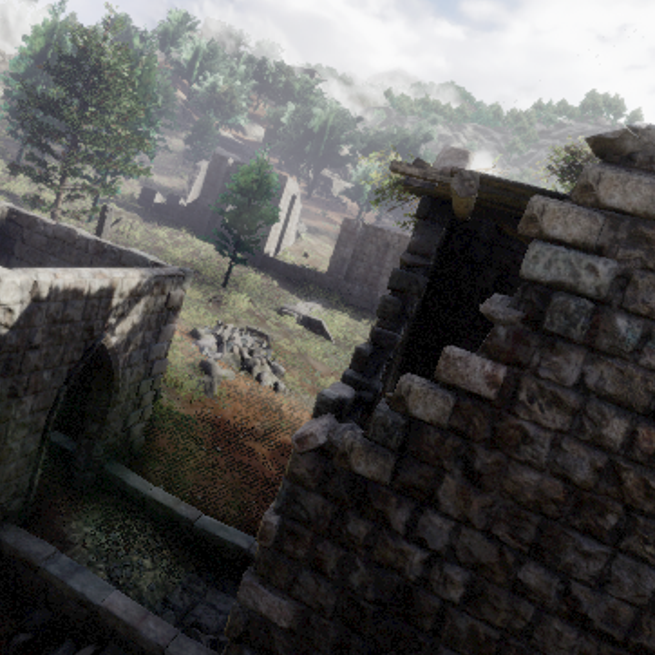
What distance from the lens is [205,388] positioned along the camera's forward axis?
19.2 metres

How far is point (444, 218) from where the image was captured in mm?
9937

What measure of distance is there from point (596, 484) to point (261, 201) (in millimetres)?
27114

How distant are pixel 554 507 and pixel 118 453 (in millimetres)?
9896

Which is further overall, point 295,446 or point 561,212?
point 295,446

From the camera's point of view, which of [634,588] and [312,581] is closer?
[634,588]

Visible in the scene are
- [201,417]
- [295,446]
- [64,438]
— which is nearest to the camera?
[295,446]

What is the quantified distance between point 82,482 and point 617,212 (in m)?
11.1

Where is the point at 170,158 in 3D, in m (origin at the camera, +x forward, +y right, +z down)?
(72.89, -20.91, -22.55)

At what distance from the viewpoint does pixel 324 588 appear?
6.78 metres

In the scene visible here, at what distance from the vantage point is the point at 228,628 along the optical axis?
23.3 feet

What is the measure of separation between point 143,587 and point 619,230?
9560 millimetres

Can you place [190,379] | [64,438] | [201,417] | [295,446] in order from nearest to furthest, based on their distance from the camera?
[295,446] < [64,438] < [201,417] < [190,379]

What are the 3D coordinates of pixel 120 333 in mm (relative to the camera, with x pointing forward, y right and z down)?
(11231, -4220, 119)

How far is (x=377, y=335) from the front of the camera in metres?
9.26

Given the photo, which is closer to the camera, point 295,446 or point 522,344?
point 522,344

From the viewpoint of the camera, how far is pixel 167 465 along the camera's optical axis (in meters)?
14.3

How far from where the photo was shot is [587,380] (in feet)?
19.4

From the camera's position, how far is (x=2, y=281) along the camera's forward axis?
7611 millimetres

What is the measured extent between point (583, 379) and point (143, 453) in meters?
11.1

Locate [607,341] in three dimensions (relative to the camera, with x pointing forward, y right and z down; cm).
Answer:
(584, 248, 9)

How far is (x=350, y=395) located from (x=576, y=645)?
3292 millimetres

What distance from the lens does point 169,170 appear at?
65.3 m
